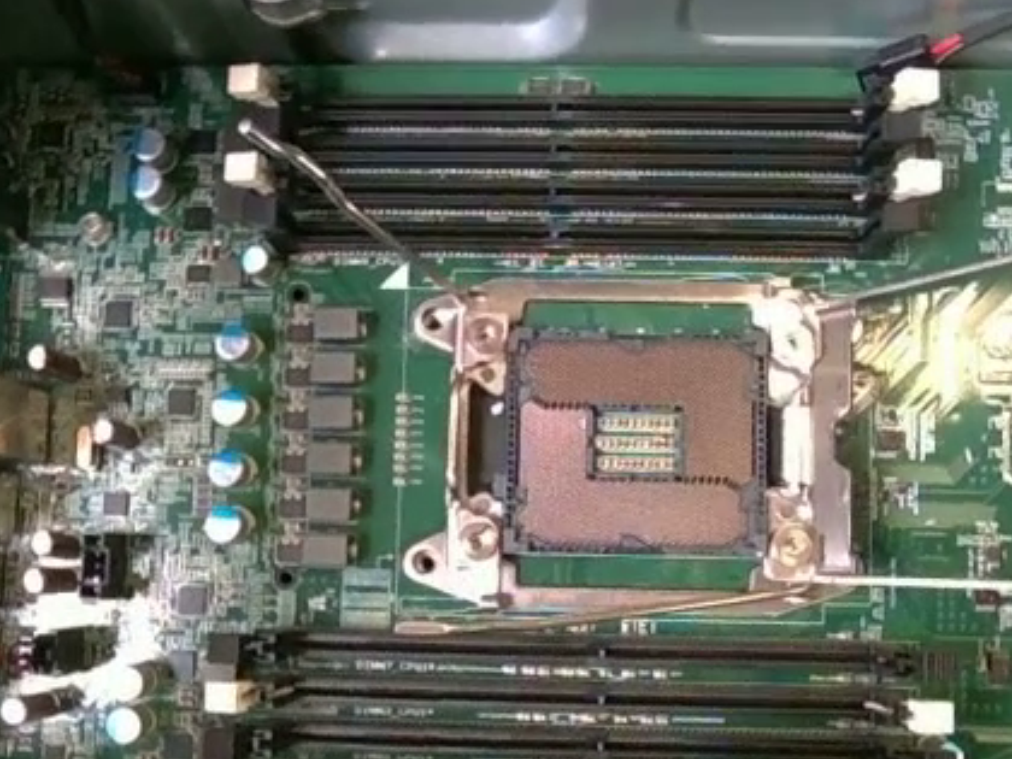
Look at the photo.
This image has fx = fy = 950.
Let's figure out how wide the processor socket located at (642, 432) is. Answer in cm. Round it.
Approximately 6 centimeters.

